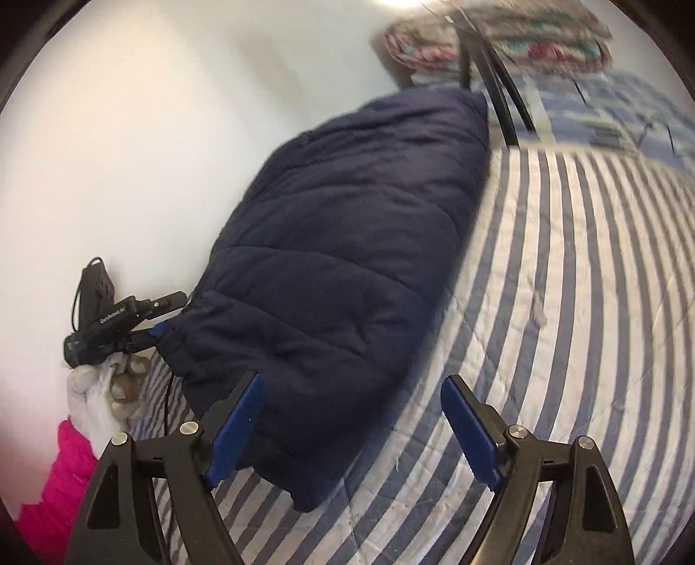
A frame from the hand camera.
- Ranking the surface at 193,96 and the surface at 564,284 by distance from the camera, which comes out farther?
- the surface at 193,96
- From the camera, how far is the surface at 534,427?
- 9.9 centimeters
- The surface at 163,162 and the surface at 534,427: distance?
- 55.5 centimeters
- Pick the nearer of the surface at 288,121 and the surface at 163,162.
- the surface at 163,162
